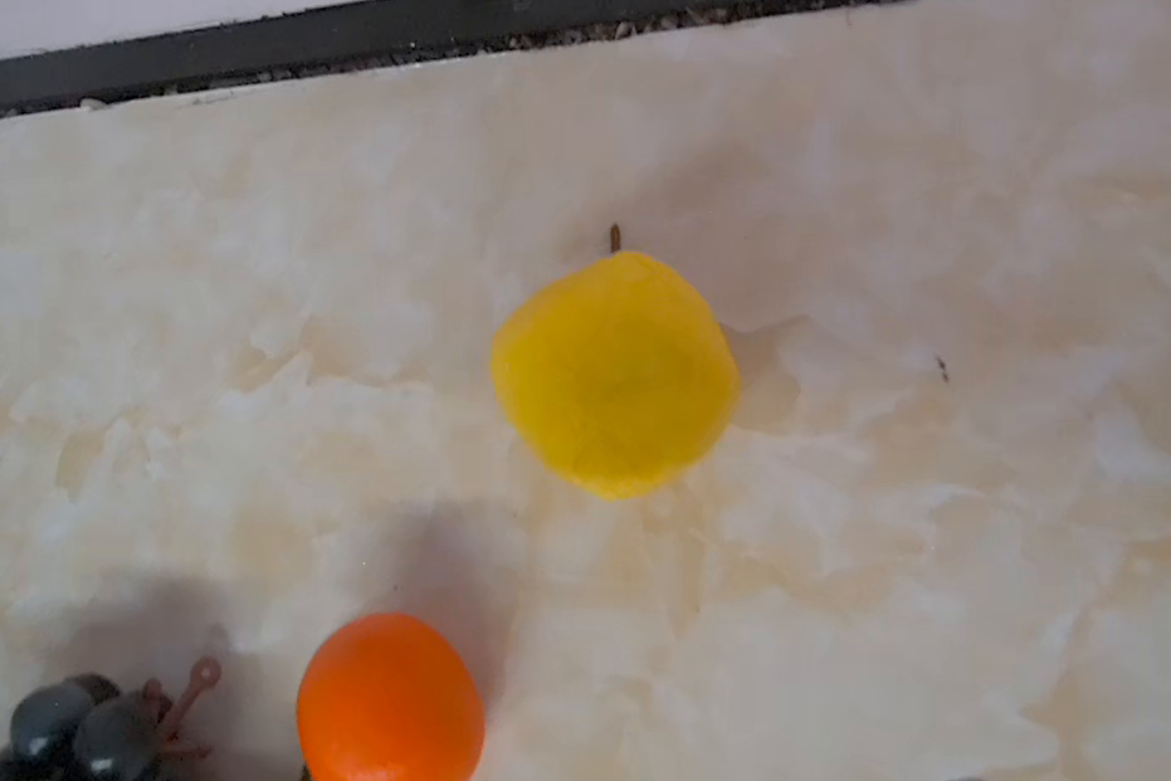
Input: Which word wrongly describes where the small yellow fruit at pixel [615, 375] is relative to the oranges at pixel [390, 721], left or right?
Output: left
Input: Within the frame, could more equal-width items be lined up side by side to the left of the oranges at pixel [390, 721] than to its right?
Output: no
